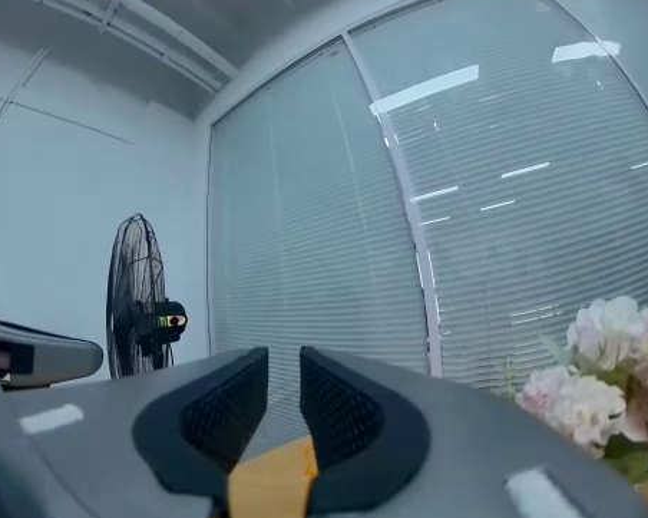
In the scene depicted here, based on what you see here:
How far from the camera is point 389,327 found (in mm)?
727

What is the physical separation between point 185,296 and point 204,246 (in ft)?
1.110

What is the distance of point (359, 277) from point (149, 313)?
76.7 cm

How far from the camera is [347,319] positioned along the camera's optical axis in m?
0.795

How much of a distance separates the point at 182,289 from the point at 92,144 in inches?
44.52

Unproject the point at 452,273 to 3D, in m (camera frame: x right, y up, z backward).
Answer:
(0.403, -0.049, -0.654)

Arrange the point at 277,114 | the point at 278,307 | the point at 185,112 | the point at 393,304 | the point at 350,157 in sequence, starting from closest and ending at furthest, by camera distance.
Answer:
the point at 393,304 → the point at 350,157 → the point at 278,307 → the point at 277,114 → the point at 185,112

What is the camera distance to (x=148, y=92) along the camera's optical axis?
44.31 inches

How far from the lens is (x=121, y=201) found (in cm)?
94.4

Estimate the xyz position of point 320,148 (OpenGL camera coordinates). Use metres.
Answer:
(-0.005, 0.500, -0.916)

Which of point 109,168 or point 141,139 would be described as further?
point 141,139

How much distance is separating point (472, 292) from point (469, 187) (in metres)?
0.329

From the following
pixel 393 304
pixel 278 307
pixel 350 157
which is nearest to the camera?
pixel 393 304

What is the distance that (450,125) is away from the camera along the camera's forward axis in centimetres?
66.9

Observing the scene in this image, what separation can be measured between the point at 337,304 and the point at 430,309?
0.324 metres

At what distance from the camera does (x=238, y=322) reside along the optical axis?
3.446ft

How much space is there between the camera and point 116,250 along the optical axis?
0.704 meters

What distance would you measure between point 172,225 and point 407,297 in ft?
4.756

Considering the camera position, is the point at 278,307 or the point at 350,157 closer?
the point at 350,157

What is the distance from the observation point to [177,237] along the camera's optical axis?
1252 millimetres

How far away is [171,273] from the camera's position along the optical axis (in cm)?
115.2

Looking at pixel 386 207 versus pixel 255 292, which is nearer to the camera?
pixel 386 207

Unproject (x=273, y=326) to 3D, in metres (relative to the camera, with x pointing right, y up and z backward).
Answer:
(-0.223, -0.308, -0.947)
